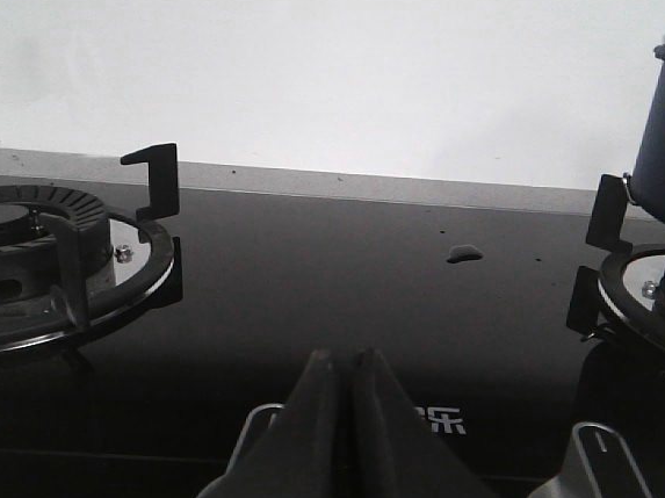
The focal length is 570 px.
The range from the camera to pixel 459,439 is 22.9 cm.
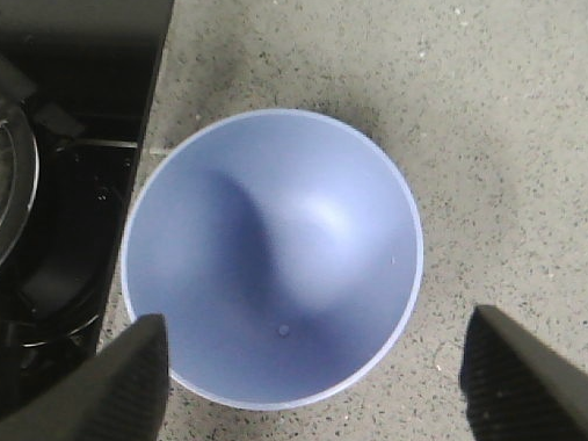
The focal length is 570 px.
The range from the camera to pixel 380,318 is 28.4 cm.
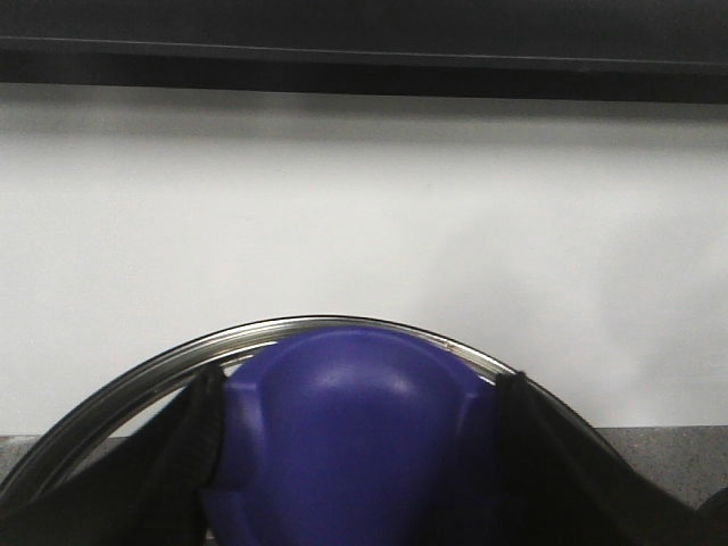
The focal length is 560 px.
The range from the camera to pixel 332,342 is 12.1 cm.
